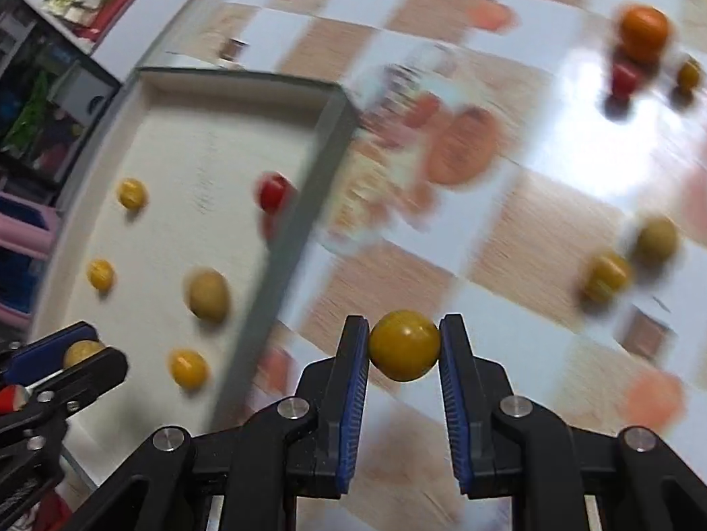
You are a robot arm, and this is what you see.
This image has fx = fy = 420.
Operator: Would pushing the round yellow fruit near (404,346) to the right, as seen from the camera, move it toward the large orange near (644,34)?
Robot: yes
Operator: If this image had been mistakenly mirrored left-to-right, on which side of the large orange near (644,34) would the round yellow fruit near (404,346) appear, left or right?
Robot: right
Operator: Treated as a south-up map, would the round yellow fruit near (404,346) lie to the south of the large orange near (644,34)?
Robot: no
